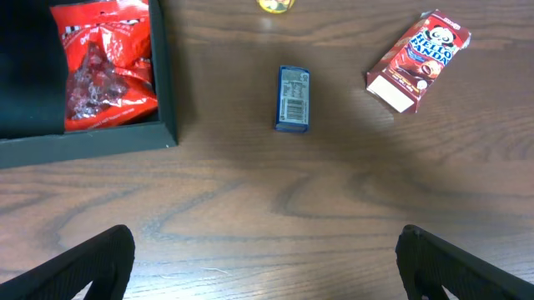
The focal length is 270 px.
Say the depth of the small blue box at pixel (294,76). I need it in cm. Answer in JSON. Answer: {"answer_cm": 32.8}
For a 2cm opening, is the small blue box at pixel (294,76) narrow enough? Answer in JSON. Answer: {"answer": false}
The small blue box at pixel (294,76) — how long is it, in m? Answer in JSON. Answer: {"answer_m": 0.079}
